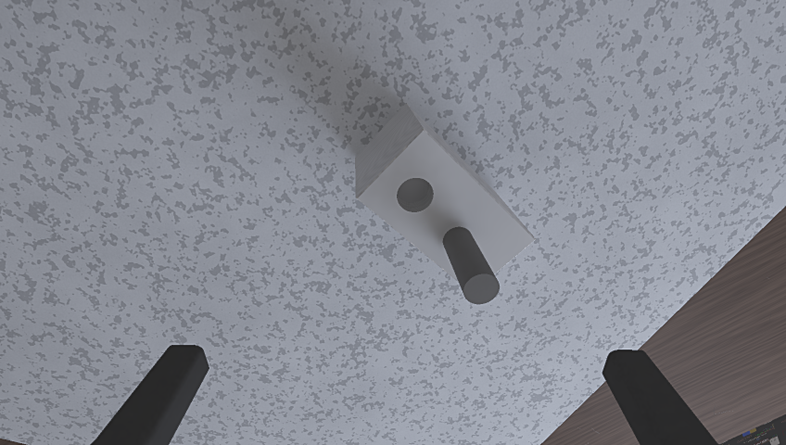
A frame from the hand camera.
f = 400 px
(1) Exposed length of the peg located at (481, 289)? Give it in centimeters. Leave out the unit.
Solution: 3
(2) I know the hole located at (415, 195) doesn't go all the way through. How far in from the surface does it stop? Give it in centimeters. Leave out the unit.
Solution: 1
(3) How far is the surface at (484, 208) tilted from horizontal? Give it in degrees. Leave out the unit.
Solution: 0
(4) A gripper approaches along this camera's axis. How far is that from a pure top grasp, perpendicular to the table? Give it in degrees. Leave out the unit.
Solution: 26
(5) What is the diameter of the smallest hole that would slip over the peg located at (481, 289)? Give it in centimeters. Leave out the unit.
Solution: 1
